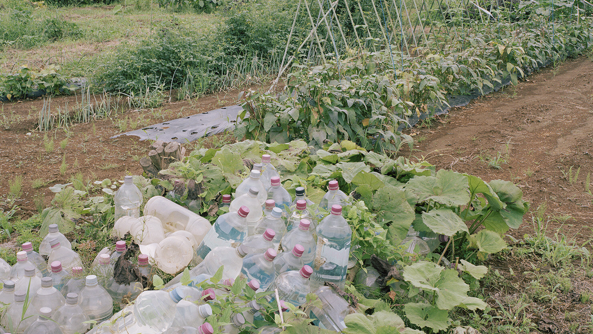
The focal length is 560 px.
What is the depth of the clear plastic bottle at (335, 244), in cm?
246.5
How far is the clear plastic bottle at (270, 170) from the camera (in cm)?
295.6
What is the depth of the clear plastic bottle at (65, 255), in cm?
252.0
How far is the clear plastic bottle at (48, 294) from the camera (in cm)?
215.6
